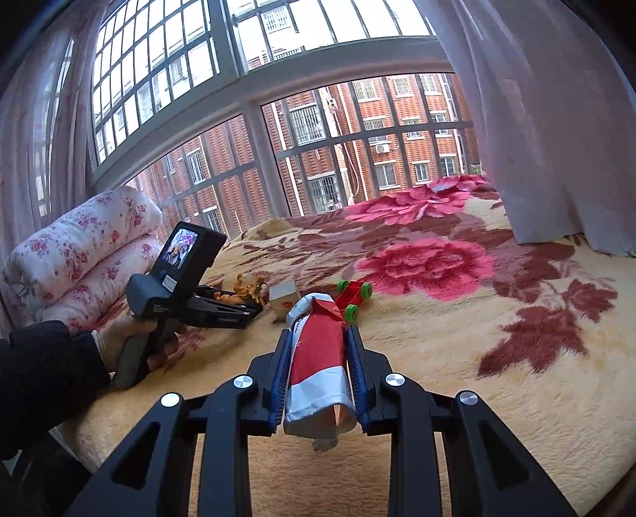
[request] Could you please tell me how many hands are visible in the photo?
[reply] There is one hand visible, on the left side.
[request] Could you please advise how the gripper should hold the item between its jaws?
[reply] Please hold it with a gentle, steady squeeze, as it looks soft and could crumple further.
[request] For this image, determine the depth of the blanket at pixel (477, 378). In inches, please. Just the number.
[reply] 5.0
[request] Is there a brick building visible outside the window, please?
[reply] Yes, there is.
